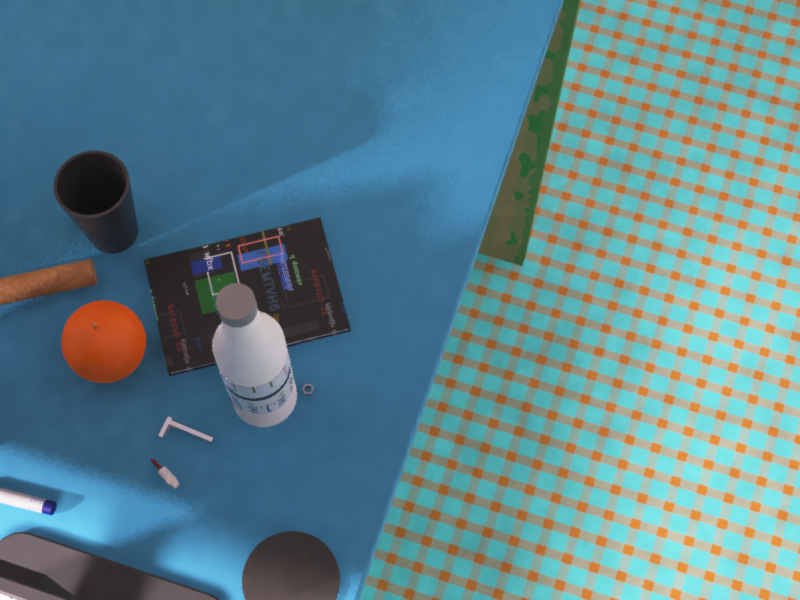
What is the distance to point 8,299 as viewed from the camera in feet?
4.06

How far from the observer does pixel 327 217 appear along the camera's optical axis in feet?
4.23

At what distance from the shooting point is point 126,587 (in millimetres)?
1145

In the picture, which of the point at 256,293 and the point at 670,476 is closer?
the point at 256,293

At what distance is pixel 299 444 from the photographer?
1203mm

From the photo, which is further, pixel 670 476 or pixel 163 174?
pixel 670 476

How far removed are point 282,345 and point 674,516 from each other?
1.13 metres

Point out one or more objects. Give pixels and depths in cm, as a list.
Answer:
- bottle [253, 359]: 106.6 cm
- book [258, 262]: 126.2 cm

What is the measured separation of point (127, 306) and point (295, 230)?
175 millimetres

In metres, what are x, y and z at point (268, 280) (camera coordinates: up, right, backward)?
(0.018, -0.124, -1.255)

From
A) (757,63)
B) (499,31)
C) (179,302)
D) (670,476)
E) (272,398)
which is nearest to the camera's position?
(272,398)

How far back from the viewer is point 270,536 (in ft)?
3.83

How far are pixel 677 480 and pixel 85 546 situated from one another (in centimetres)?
114.9

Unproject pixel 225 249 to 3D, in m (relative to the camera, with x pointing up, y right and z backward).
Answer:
(0.048, -0.167, -1.267)

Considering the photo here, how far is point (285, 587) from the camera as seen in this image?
1.15m

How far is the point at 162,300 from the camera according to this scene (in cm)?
124.7

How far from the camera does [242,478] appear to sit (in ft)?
3.91

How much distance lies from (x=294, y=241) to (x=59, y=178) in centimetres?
22.6
